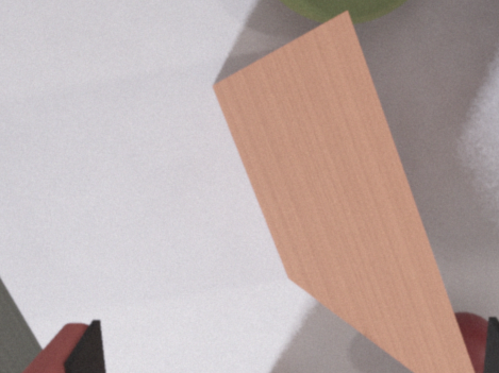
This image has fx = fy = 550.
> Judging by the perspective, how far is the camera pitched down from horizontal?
~74°
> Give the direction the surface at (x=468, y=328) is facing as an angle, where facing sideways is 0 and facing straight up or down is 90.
~25°
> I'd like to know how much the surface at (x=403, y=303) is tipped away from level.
~65°
